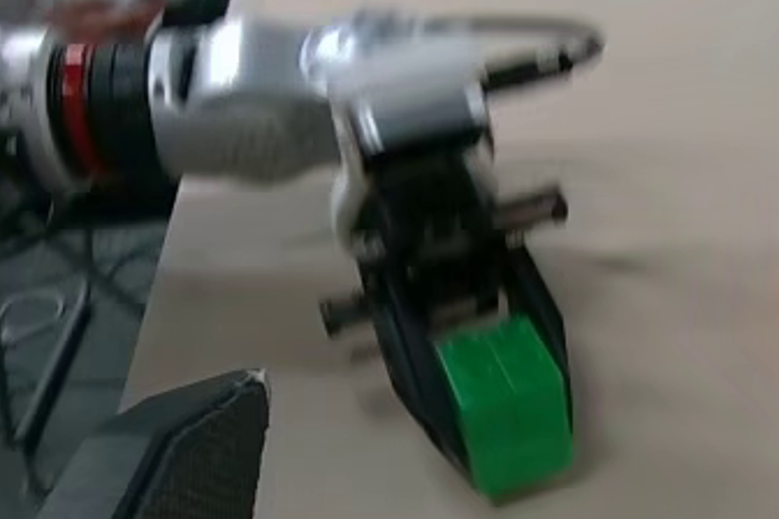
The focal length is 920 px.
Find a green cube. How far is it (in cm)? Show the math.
Position in the image: (506, 378)
Edge pixels: (491, 327), (534, 486)
Size in pixels = √((534 - 491)² + (486 - 327)²) = 165 px
Real size ≈ 5.1 cm
Depth = focal length · real size / size in pixels = 920 · 5.1 / 165 = 28.4 cm
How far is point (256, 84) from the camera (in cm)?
34.2
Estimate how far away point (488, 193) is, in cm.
31.9
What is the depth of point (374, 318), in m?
0.314
